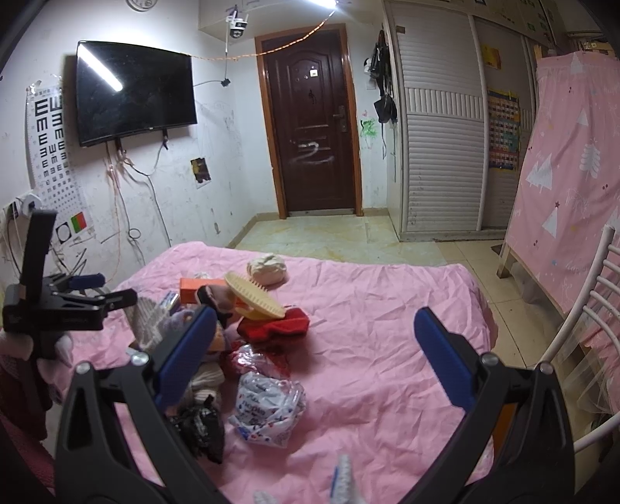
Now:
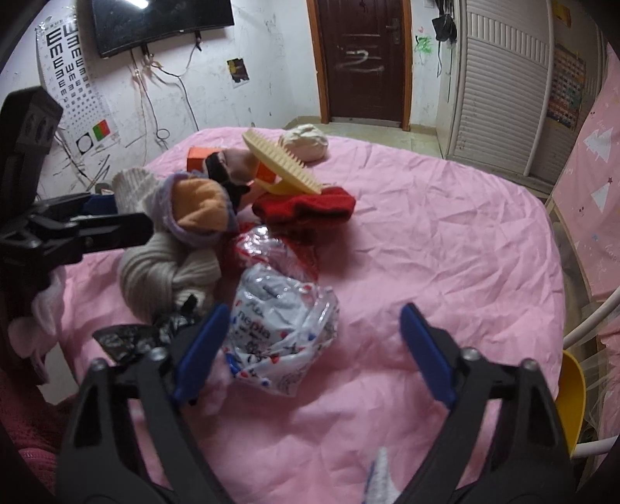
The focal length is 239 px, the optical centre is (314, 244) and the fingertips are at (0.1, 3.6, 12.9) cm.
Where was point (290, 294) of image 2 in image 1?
[273, 388]
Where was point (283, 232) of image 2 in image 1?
[262, 348]
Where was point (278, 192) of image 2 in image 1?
[253, 318]
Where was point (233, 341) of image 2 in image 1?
[241, 419]
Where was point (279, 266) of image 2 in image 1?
[263, 371]
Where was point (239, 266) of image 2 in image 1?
[236, 372]
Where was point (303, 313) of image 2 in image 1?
[283, 398]
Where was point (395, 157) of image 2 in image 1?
[340, 272]
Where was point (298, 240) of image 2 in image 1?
[273, 352]
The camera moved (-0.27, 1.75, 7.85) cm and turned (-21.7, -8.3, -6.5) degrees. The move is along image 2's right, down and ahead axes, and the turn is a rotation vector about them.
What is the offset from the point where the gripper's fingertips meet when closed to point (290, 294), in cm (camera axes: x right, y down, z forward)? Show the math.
Same point in image 1: (273, 388)
Lens distortion: too large to triangulate
Depth by eye: about 11.1 cm
Right of the camera = (x - centre x) * depth / focal length = (290 - 314) * 11.1 / 239 = -1.1 cm
Down from the camera = (y - centre y) * depth / focal length = (294 - 244) * 11.1 / 239 = 2.3 cm
From the fingertips = (right, down, depth) - fingertips = (-1.1, 2.3, 11.1) - (0.1, 3.6, 12.9) = (-1.2, -1.3, -1.8) cm
Between the fingers? maybe
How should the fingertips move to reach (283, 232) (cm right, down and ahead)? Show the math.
Same point in image 1: (262, 348)
Lens distortion: too large to triangulate
Depth by eye: about 15.3 cm
Right of the camera = (x - centre x) * depth / focal length = (283 - 314) * 15.3 / 239 = -2.0 cm
Down from the camera = (y - centre y) * depth / focal length = (232 - 244) * 15.3 / 239 = -0.8 cm
From the fingertips = (right, down, depth) - fingertips = (-2.0, -0.8, 15.3) - (0.1, 3.6, 12.9) = (-2.1, -4.4, 2.4) cm
Between the fingers? no
